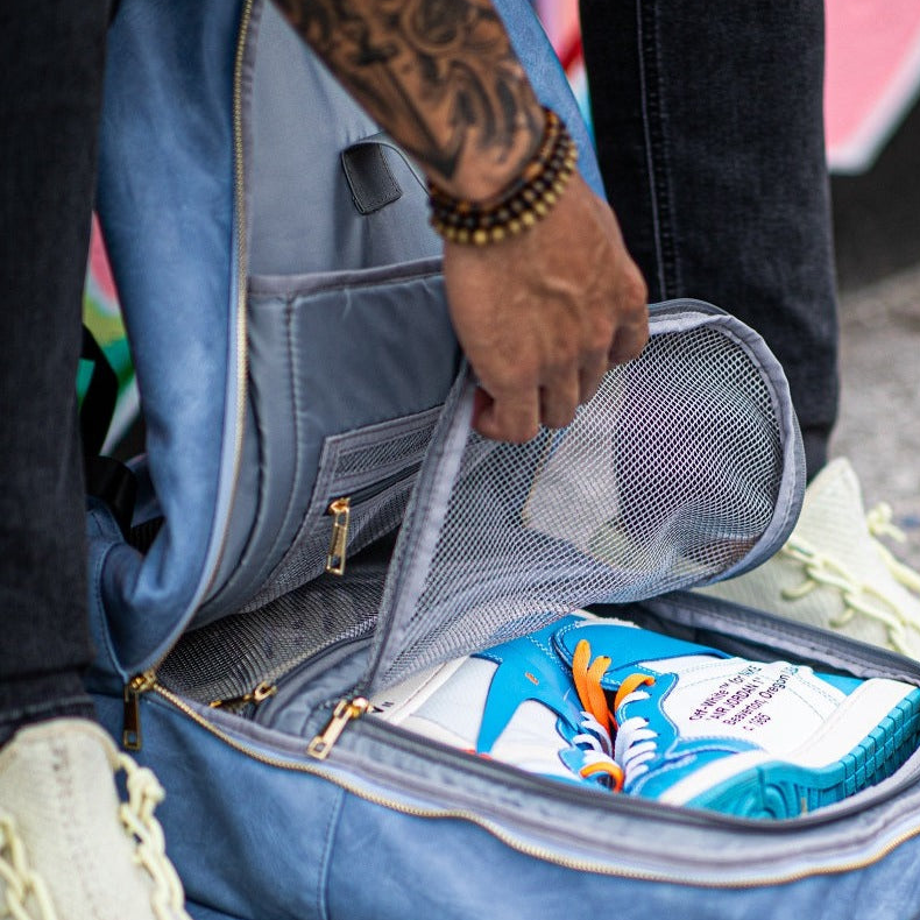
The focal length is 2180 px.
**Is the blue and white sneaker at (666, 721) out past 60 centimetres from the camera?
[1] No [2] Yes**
2

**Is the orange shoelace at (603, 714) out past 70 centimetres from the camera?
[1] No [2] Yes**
2

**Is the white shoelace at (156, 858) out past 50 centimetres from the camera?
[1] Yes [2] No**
1

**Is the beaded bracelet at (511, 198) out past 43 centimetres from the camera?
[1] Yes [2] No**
1

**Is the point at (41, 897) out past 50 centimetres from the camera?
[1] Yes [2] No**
1

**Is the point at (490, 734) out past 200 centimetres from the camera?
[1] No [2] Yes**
1

